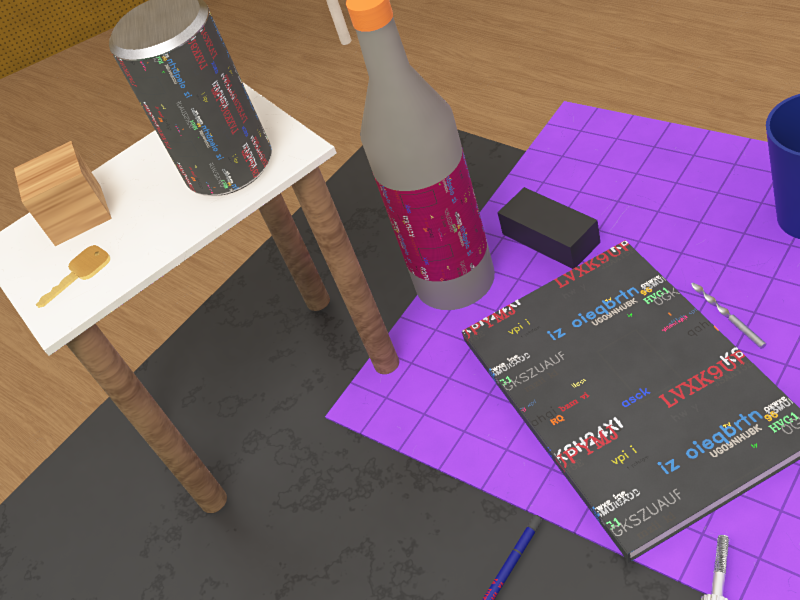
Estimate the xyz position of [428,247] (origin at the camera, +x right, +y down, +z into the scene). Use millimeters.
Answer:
(24, -44, 809)

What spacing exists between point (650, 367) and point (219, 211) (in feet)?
1.174

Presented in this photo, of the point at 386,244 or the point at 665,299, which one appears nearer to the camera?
the point at 665,299

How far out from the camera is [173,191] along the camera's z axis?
26.71 inches

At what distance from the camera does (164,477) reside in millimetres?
831

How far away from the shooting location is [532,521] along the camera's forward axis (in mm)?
709

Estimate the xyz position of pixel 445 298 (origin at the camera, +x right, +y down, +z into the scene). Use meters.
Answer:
(0.041, -0.001, 0.858)

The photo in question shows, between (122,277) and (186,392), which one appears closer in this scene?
(122,277)

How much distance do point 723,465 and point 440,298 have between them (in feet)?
0.940

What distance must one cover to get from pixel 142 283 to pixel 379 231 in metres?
0.373

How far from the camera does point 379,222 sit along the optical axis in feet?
3.192

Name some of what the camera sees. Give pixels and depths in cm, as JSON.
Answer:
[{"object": "can", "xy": [192, 94], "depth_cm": 59.6}, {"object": "bottle", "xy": [420, 168], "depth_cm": 74.4}]

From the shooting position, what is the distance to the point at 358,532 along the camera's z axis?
2.453 feet

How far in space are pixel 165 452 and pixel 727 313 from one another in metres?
0.462

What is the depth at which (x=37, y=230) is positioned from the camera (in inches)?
27.13

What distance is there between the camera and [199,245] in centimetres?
63.9

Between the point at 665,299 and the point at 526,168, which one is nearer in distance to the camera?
the point at 665,299

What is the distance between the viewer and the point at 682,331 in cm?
77.4
